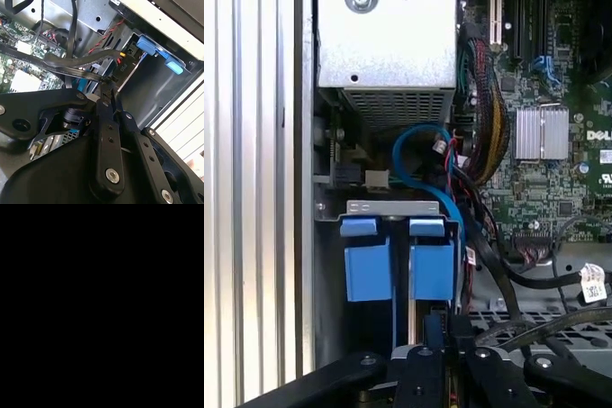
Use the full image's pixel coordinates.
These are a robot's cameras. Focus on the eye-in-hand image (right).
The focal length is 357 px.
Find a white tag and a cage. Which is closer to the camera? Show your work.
White tag: at (593, 283), depth ≈ 20.8 cm
Cage: at (388, 208), depth ≈ 16.9 cm
Comparison: 16.9 < 20.8
Answer: cage
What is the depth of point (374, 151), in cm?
23.2
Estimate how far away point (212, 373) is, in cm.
33.1
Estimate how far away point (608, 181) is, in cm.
30.3
